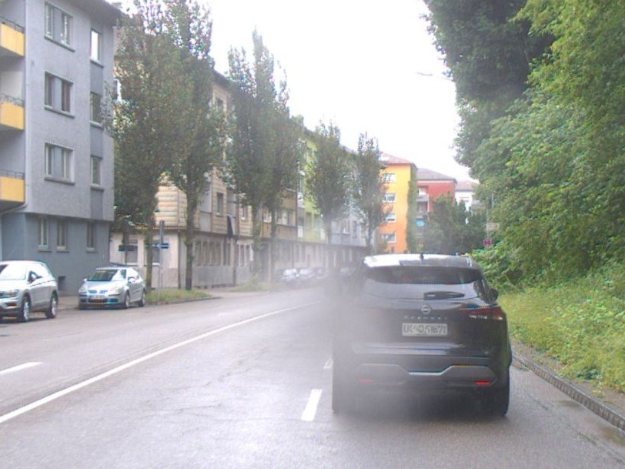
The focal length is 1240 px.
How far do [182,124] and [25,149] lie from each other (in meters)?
6.35

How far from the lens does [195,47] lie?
58452mm

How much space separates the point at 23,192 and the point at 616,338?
119 feet

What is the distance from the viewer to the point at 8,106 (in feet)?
153

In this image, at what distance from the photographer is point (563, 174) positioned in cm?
2367

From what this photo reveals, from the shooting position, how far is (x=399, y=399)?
1166 centimetres

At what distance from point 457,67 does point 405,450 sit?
35.3 m

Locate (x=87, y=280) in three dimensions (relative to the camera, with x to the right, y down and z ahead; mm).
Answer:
(-8233, 1617, 45658)

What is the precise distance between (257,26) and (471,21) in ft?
109

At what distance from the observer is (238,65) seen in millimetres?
74315

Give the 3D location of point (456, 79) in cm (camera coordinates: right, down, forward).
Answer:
(546, -557, 4700)

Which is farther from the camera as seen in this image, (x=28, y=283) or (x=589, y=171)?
(x=28, y=283)

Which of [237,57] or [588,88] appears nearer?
[588,88]

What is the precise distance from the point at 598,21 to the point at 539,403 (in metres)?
6.99

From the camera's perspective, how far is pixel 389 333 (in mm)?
11612

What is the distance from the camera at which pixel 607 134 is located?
1893cm

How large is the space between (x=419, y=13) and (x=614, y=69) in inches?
1151

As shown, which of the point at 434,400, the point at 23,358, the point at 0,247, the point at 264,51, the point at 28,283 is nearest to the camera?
the point at 434,400

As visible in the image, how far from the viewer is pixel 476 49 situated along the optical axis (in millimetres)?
43834

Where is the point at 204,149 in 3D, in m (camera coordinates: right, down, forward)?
(-4.96, -3.68, 57.20)

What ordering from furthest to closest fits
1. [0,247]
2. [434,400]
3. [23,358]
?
[0,247], [23,358], [434,400]

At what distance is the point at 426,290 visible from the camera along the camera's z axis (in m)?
11.7
